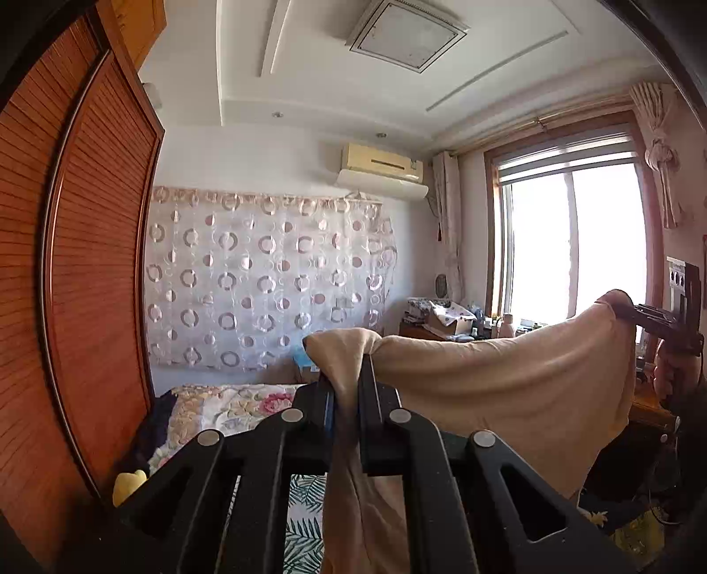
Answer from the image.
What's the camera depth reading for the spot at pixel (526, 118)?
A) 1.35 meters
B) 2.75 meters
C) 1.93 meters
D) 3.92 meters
A)
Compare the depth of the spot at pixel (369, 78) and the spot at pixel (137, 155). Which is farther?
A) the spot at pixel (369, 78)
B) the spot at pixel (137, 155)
A)
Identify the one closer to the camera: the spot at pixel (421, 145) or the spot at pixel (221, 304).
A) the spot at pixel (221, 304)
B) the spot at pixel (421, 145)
A)
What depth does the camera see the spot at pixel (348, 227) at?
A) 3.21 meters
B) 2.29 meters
B)
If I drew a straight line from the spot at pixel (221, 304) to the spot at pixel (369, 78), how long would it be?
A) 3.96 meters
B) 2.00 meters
B)
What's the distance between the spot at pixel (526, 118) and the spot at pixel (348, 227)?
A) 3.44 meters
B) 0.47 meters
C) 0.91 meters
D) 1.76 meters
D)
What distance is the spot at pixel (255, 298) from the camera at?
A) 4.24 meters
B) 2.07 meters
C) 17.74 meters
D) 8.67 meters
B)
